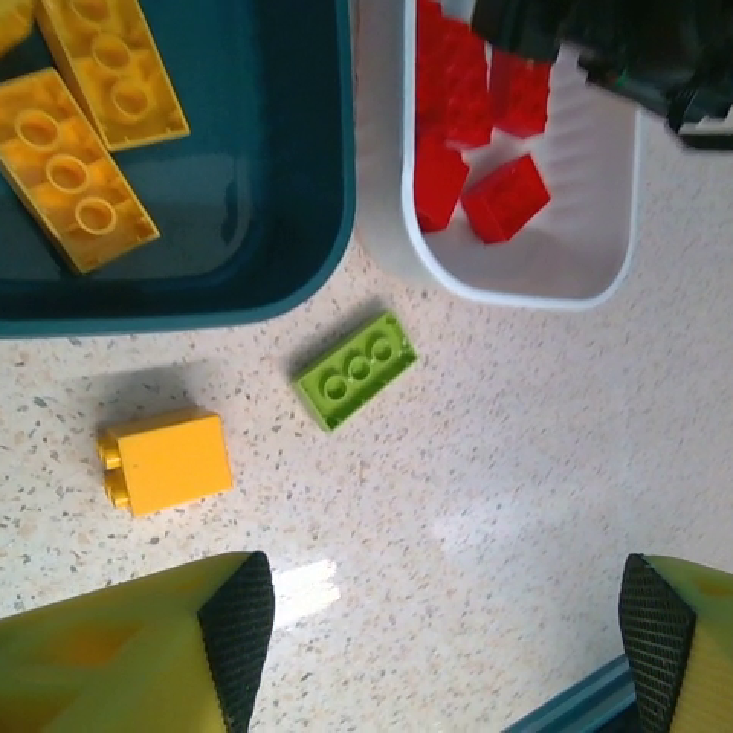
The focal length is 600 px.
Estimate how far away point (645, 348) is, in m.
0.47
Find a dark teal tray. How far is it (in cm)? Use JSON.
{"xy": [249, 197], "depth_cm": 26.9}
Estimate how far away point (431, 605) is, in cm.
35.0
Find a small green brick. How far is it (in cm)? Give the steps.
Pixel: (348, 377)
Edge pixels: (338, 345), (376, 395)
Apparent size = √((376 - 338)² + (395 - 345)²) = 63 px
Real size ≈ 3.3 cm
Distance from the camera = focal length · real size / apparent size = 600 · 3.3 / 63 = 31.4 cm
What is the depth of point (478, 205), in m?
0.33
